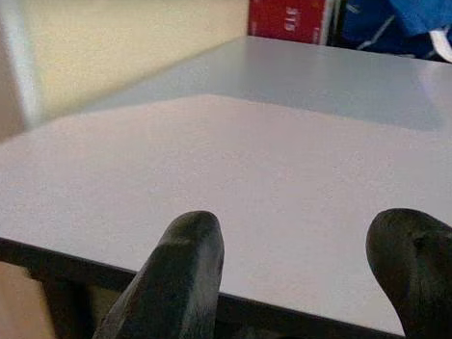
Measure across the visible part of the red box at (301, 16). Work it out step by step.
True span ≈ 20.1 cm
Endpoints: (249, 11), (336, 20)
Span in the image = √((336 − 249)² + (20 − 11)²) = 87 px
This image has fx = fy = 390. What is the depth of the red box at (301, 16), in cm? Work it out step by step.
Distance = focal length × true span ÷ span in the image = 390 × 20.1 ÷ 87 = 90.1 cm
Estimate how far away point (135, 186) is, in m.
0.281
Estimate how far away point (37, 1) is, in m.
0.322
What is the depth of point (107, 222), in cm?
24.2
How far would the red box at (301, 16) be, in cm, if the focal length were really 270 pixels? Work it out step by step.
Distance = focal length × true span ÷ span in the image = 270 × 20.1 ÷ 87 = 62.4 cm
